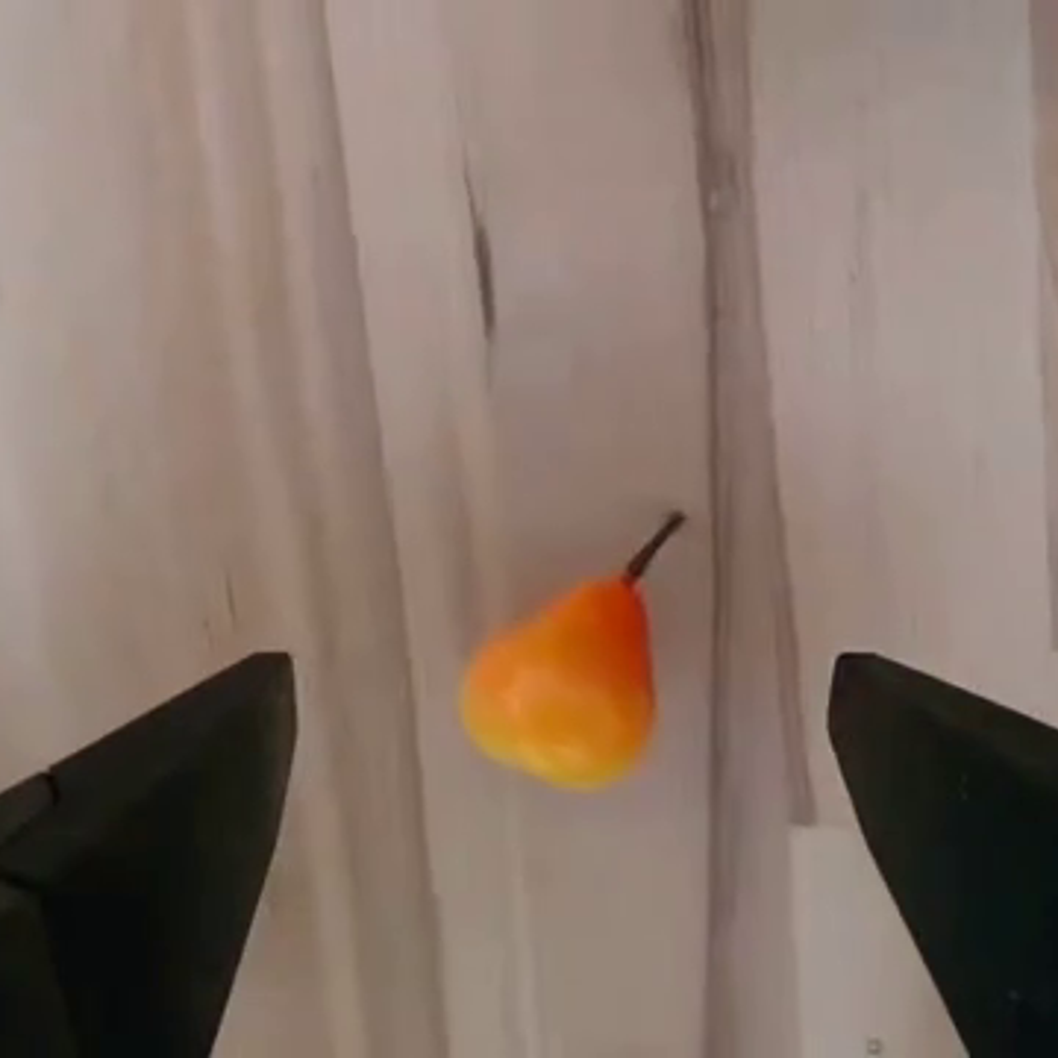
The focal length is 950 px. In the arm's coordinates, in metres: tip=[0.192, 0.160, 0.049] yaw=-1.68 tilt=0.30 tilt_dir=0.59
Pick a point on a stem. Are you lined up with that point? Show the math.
Stem: at (674, 518)
Going straight down, the gripper lands at: (602, 625)
Offset right in the image ≈ 0.010 m
Offset up in the image ≈ 0.015 m
Image right, in the arm's axes = (cos(yaw), sin(yaw)) = (cos(-1.68), sin(-1.68)) = (-0.109, -0.994)
Image up, in the arm's axes = (-sin(yaw), cos(yaw)) = (0.994, -0.109)
Move = offset right × image right + offset up × image up = 0.010 × (-0.109, -0.994) + 0.015 × (0.994, -0.109) = (0.014, -0.012) m
Target = tip + move = (0.192, 0.160) + (0.014, -0.012) = (0.206, 0.148) m
Length of the move = √(0.014² + (-0.012)²) = 0.018 m
Lined up (within 0.02 m)? 0.018 < 0.02, so yes
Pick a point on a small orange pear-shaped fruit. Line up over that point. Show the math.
Small orange pear-shaped fruit: at (556, 686)
Going straight down, the gripper lands at: (602, 625)
Offset right in the image ≈ -0.007 m
Offset up in the image ≈ -0.010 m
Image right, in the arm's axes = (cos(yaw), sin(yaw)) = (cos(-1.68), sin(-1.68)) = (-0.109, -0.994)
Image up, in the arm's axes = (-sin(yaw), cos(yaw)) = (0.994, -0.109)
Move = offset right × image right + offset up × image up = -0.007 × (-0.109, -0.994) + (-0.010) × (0.994, -0.109) = (-0.009, 0.008) m
Target = tip + move = (0.192, 0.160) + (-0.009, 0.008) = (0.183, 0.168) m
Length of the move = √((-0.009)² + 0.008²) = 0.012 m
Lined up to begin with (within 0.02 m)? 0.012 < 0.02, so yes
